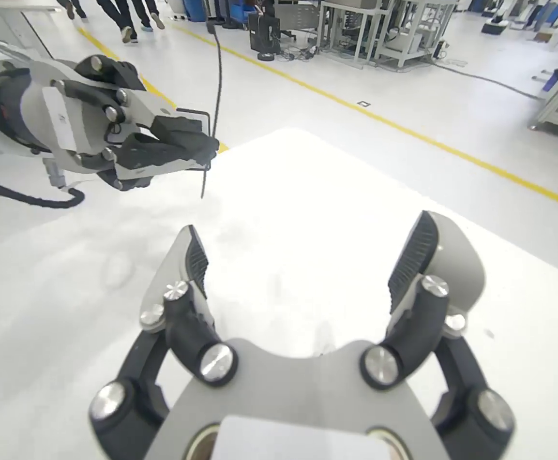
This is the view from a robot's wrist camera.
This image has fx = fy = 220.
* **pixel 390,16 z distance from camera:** 259.5 cm
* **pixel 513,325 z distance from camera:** 25.6 cm
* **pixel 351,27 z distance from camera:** 314.7 cm
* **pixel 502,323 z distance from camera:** 25.8 cm
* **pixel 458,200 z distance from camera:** 133.6 cm
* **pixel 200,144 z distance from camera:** 14.4 cm
